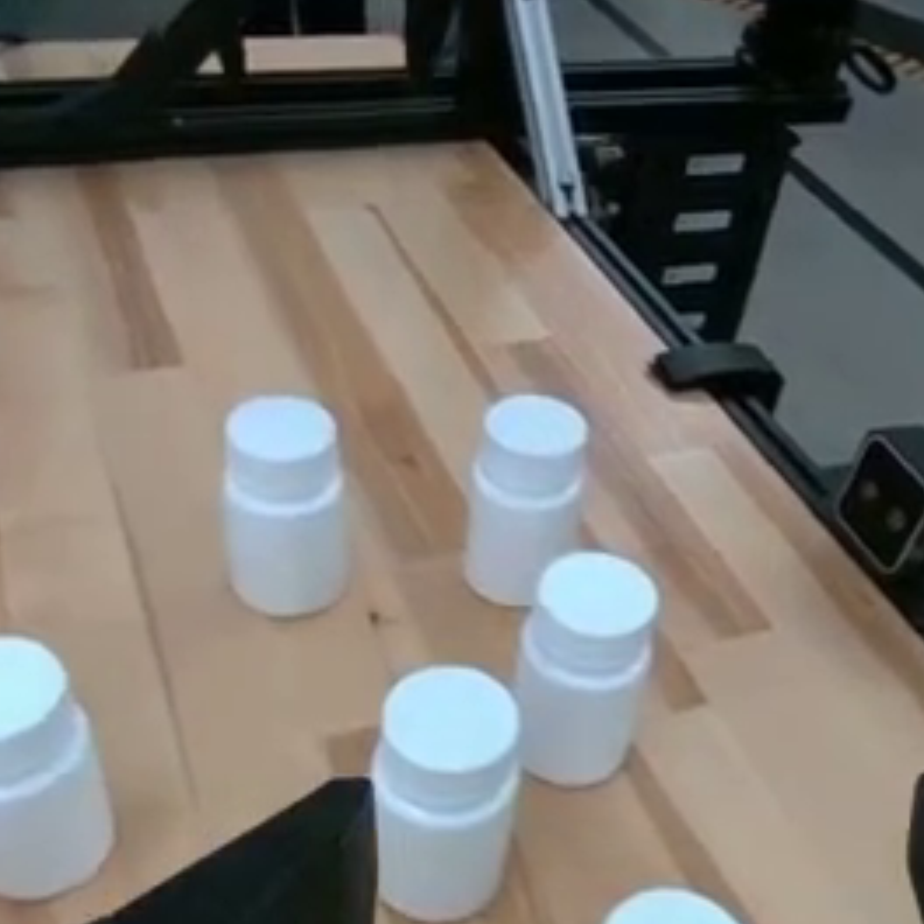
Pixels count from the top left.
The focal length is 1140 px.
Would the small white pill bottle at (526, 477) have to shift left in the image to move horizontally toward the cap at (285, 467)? yes
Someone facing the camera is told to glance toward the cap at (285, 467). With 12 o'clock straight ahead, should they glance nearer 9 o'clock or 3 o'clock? 3 o'clock
